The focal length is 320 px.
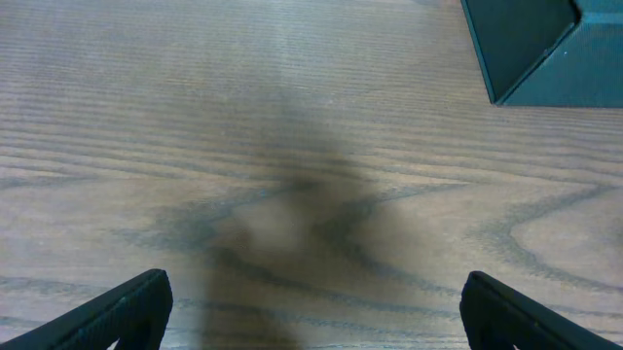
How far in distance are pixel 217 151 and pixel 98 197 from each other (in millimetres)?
79

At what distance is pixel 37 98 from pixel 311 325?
24.4 cm

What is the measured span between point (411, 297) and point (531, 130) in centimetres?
16.5

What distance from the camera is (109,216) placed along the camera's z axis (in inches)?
7.63

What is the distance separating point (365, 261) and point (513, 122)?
0.165m

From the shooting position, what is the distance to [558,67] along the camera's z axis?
209mm

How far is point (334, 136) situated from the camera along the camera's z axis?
0.229m

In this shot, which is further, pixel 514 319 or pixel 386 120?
pixel 386 120

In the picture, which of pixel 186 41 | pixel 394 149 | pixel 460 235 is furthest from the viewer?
pixel 186 41

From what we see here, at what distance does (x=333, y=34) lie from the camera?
0.879ft

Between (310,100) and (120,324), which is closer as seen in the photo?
(120,324)

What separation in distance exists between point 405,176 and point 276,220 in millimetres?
94

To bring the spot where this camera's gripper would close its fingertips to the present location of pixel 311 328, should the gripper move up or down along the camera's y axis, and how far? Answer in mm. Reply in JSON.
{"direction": "down", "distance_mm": 53}

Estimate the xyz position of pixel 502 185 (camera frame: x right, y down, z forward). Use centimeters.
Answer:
(13.4, 0.7, 22.4)

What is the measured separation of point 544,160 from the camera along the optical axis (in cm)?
23.4

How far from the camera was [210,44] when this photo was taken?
9.99 inches

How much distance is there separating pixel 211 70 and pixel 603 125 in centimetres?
31.4

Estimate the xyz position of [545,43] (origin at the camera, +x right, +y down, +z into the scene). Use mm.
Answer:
(147, -84, 199)

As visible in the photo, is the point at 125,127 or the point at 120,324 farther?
the point at 125,127

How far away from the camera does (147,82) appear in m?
0.235

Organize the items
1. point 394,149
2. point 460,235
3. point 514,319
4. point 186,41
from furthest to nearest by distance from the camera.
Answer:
point 186,41
point 394,149
point 460,235
point 514,319

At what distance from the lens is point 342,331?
7.04 inches

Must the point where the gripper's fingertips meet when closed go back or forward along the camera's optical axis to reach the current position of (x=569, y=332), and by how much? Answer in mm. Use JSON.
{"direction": "back", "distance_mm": 36}

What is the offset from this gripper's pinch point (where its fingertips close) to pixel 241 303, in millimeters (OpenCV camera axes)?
(-40, 40, 85)

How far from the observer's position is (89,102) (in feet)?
0.735

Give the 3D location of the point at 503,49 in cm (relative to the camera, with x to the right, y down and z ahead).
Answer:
(14.5, -9.7, 23.9)

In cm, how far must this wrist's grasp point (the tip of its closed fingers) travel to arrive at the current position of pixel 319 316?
9.8
